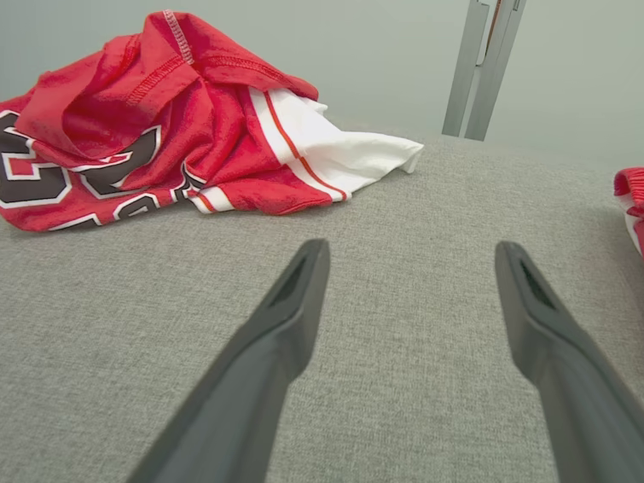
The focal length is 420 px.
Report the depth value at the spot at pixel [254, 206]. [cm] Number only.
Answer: 27.7
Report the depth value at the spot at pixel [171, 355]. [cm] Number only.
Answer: 20.5
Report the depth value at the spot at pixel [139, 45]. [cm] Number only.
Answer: 30.8
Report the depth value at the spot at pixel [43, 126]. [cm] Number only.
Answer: 25.2
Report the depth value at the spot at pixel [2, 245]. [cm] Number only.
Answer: 26.2
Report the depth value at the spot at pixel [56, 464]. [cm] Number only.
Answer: 17.1
